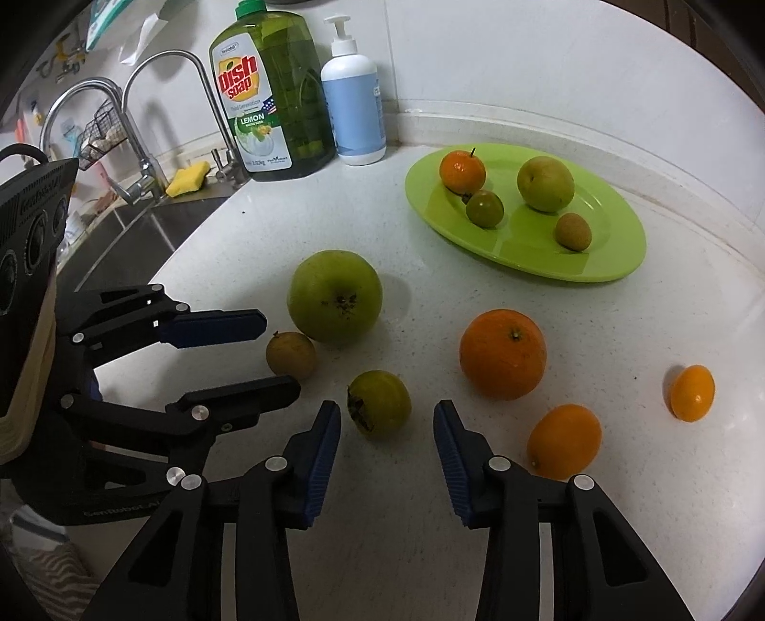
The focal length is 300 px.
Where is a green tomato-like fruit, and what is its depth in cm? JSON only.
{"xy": [335, 290], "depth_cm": 13.5}
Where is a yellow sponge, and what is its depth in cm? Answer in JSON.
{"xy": [187, 179], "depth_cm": 38.7}
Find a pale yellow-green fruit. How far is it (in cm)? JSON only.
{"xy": [545, 182], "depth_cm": 18.5}
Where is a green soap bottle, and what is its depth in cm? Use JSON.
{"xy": [285, 91], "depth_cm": 21.5}
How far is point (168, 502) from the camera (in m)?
0.051
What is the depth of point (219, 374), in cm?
16.2
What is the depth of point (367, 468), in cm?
12.5
